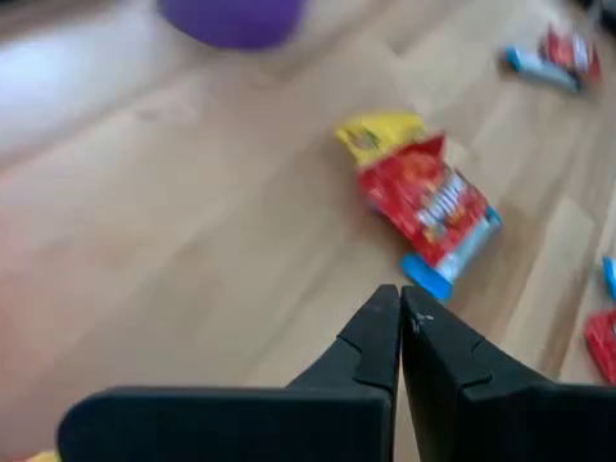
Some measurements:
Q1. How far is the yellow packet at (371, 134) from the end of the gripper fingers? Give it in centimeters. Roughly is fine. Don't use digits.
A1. nineteen centimetres

